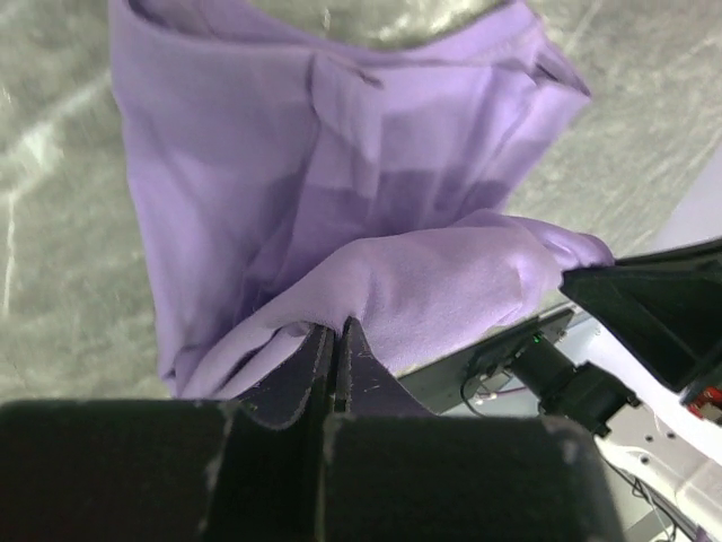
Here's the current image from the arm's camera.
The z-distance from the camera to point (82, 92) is 154 millimetres.
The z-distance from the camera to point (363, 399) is 80 millimetres.
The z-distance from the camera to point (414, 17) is 209 millimetres.
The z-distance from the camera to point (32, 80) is 145 millimetres.
